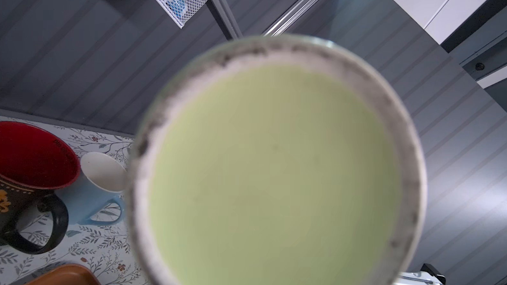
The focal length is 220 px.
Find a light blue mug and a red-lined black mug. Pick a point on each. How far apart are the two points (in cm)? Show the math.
Light blue mug: pixel (99, 168), depth ~ 38.6 cm
Red-lined black mug: pixel (22, 164), depth ~ 31.1 cm
Offset in the image plane ~ 5.3 cm
Depth offset = 38.6 - 31.1 = 7.5 cm
Distance = sqrt(offset in the image plane**2 + depth offset**2) = sqrt(5.3**2 + 7.5**2) = 9.2 cm
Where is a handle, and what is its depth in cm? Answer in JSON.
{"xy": [51, 204], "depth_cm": 26.9}
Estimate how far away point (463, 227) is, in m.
0.640
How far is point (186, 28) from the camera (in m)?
0.547
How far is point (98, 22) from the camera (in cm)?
41.2
